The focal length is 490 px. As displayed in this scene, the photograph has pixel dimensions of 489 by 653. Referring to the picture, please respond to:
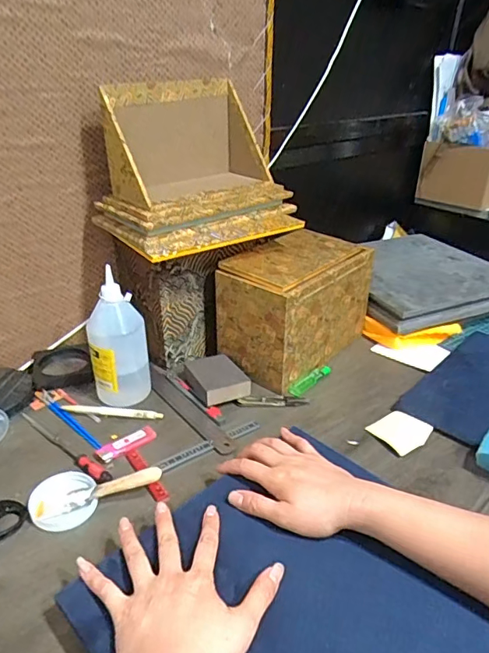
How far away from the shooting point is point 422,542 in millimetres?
421

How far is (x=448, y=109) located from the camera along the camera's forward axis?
4.113 ft

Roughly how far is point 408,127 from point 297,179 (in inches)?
12.94

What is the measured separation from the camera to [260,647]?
38.0 centimetres

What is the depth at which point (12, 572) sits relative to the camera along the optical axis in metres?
0.470

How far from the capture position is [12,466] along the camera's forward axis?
1.933 feet

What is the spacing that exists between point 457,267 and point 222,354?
19.83 inches

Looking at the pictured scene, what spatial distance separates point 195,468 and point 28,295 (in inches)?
15.16

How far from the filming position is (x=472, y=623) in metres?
0.397

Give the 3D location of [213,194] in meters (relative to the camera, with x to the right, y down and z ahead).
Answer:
(-0.044, -0.188, 0.696)

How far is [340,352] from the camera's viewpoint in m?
0.832

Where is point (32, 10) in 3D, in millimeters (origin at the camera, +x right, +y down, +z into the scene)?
(-262, -390, 603)

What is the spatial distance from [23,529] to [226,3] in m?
0.764

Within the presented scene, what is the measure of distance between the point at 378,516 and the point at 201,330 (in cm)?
42.8

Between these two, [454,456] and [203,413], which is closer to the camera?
[454,456]

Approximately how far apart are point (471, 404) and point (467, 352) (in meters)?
0.151

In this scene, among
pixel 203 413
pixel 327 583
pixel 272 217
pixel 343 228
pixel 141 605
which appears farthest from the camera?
pixel 343 228

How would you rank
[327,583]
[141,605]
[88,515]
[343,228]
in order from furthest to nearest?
[343,228] → [88,515] → [327,583] → [141,605]

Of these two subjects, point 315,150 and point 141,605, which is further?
point 315,150

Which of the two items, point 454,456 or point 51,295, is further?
point 51,295

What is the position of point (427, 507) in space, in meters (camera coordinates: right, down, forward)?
(0.166, 0.164, 0.442)

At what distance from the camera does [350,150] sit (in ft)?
3.806

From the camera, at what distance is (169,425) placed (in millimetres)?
660
